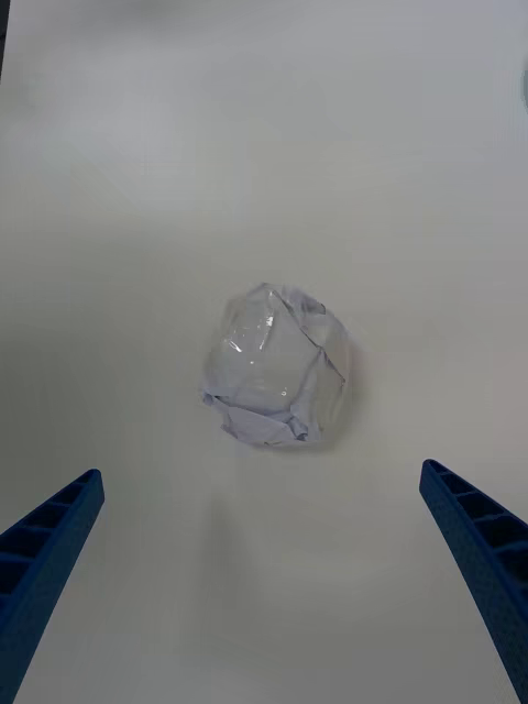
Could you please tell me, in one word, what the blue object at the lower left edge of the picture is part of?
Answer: Gripper
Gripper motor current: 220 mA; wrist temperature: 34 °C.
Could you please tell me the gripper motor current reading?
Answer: The gripper motor current is 220 mA.
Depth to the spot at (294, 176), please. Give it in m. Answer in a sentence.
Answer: The distance from the camera to the spot at (294, 176) comes out to 0.296 metres.
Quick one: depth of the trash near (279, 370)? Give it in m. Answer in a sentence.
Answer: The estimated depth of the trash near (279, 370) from the camera is 0.188 metres.
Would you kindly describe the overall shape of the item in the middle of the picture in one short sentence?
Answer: It is roughly round, like a crumpled ball.
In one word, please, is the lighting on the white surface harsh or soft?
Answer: Soft
